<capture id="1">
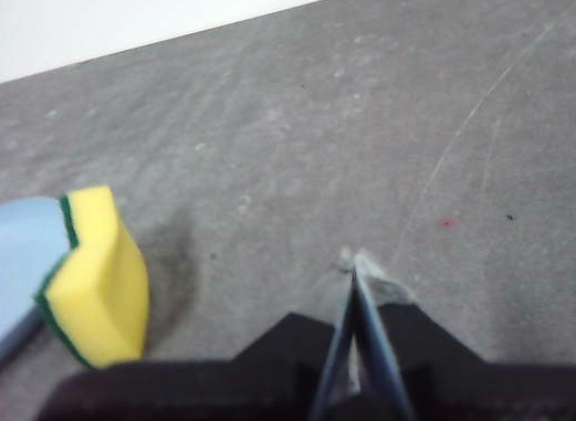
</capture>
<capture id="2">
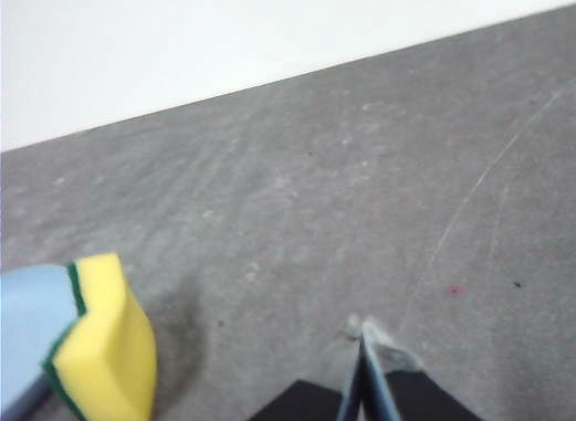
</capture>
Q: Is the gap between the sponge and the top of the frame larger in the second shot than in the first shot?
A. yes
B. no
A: A
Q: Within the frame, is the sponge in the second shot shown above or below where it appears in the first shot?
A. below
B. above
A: A
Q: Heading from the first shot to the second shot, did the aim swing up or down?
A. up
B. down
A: A
